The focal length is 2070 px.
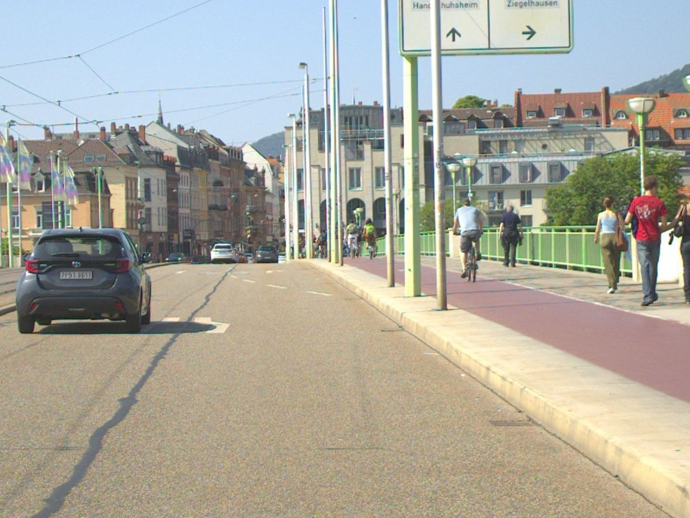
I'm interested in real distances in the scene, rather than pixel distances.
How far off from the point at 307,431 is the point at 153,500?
348 centimetres

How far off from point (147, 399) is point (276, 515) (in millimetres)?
6396

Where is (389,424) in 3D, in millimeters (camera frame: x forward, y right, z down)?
(14910, 323, 1184)

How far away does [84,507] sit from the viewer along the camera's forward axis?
35.0 feet

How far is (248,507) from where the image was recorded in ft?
35.0

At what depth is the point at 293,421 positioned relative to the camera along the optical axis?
15.3 m

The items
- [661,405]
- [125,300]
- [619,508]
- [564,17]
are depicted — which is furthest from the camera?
[564,17]

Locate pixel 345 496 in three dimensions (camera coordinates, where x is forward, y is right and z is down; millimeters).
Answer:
(11127, -2, 1265)

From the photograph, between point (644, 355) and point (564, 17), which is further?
point (564, 17)

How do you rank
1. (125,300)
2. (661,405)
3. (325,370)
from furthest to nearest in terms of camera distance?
(125,300) → (325,370) → (661,405)

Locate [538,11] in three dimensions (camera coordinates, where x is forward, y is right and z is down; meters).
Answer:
(36.28, 3.38, -4.30)

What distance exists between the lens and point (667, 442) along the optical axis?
1195cm

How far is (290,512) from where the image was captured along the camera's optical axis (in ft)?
34.6

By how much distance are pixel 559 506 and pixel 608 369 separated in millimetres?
6656

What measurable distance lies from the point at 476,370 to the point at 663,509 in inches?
372

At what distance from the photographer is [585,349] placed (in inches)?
777

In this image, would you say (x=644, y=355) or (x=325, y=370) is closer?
(x=644, y=355)

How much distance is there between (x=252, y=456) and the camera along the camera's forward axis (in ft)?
42.3

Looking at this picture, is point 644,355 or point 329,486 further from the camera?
point 644,355

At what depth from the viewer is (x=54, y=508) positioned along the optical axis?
10.6 metres

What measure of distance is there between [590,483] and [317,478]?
5.19 feet

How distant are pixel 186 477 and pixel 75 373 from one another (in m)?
8.04

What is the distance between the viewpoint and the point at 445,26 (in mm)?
36298
